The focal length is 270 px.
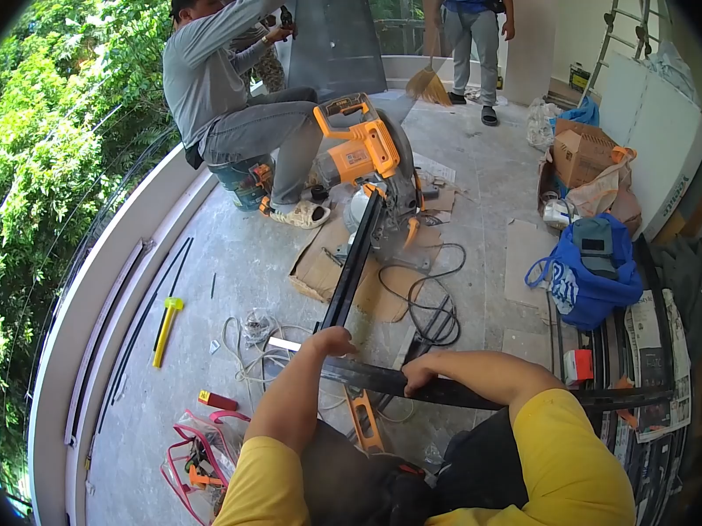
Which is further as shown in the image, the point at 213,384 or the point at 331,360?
the point at 213,384

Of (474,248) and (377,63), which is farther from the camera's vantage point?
(377,63)

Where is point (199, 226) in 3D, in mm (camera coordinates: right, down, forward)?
(-787, -195, 1233)

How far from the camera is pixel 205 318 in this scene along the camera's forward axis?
0.902 meters

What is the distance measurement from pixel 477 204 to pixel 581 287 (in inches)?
22.15

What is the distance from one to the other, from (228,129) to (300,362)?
804 millimetres

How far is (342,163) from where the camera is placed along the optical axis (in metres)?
0.686

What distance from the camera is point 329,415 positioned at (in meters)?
0.659

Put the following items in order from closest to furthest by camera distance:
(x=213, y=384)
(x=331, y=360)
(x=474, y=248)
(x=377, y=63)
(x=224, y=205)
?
(x=331, y=360)
(x=213, y=384)
(x=474, y=248)
(x=224, y=205)
(x=377, y=63)

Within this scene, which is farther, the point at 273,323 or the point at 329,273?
the point at 329,273

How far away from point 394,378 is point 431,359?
0.144 meters

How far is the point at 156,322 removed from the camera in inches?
35.63

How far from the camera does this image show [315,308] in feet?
2.848

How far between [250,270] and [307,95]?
2.675ft

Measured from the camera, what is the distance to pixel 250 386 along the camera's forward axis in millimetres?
718

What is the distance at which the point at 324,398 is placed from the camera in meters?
0.693

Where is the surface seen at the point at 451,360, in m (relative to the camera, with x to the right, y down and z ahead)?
(0.182, 0.176, 0.439)

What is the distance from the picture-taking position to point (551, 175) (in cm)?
93.9

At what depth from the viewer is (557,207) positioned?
0.785 meters

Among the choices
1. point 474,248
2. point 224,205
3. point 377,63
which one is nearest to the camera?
point 474,248

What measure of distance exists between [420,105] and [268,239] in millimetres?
1441

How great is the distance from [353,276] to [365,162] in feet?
1.085

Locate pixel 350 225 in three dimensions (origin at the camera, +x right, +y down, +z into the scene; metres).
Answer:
(-0.003, -0.136, 0.986)
